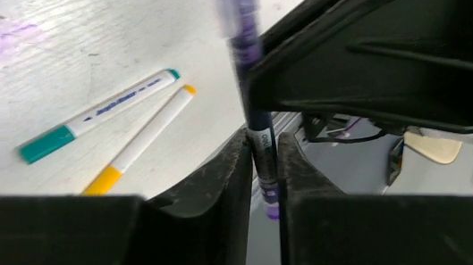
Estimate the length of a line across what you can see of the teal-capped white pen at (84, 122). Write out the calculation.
Physical span ≈ 12.2 cm
Edge pixels: (22, 156), (178, 73)
Apparent span = √((178 - 22)² + (156 - 73)²) = 177 px
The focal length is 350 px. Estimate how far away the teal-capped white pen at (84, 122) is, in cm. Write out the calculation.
Distance = focal length · physical span / apparent span = 350 · 12.2 / 177 = 24.1 cm
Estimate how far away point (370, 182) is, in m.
0.871
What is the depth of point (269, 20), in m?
0.384
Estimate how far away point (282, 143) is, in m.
0.125
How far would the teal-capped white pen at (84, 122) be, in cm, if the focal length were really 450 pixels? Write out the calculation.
Distance = focal length · physical span / apparent span = 450 · 12.2 / 177 = 31.0 cm
